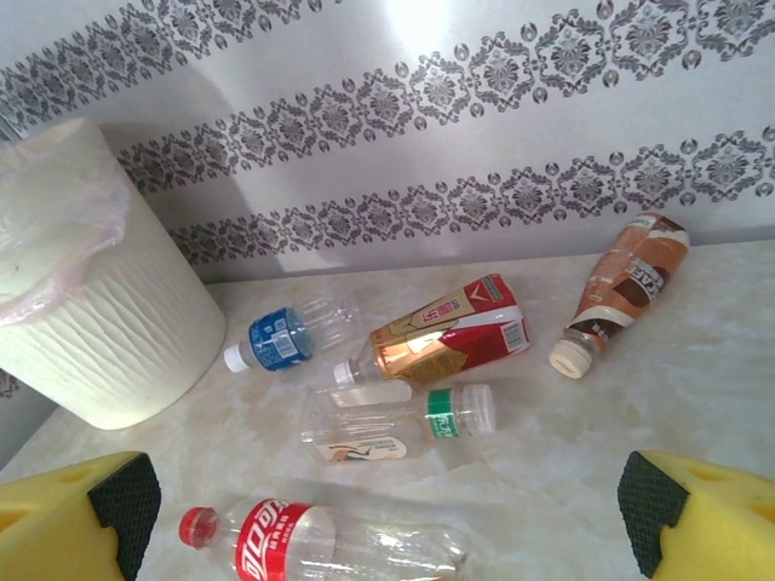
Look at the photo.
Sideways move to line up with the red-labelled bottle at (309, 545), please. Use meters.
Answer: left by 0.056
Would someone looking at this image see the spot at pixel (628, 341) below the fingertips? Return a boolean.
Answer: false
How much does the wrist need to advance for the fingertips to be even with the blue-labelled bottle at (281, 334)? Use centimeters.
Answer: 37.6
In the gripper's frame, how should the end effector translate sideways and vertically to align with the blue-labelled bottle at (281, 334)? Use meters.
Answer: left by 0.113; down by 0.189
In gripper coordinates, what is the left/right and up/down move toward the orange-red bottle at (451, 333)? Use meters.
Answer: right by 0.056; down by 0.138
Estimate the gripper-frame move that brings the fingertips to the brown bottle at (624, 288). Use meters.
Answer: right by 0.199; down by 0.095; forward by 0.291
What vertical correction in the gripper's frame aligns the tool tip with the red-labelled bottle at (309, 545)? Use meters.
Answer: down by 0.234
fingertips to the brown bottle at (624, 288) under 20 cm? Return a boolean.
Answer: false
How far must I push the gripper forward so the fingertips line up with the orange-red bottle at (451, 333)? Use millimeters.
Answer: 292
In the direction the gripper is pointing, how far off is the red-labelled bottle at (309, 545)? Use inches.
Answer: 6.2
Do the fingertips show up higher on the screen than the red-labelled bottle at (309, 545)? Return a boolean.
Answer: true
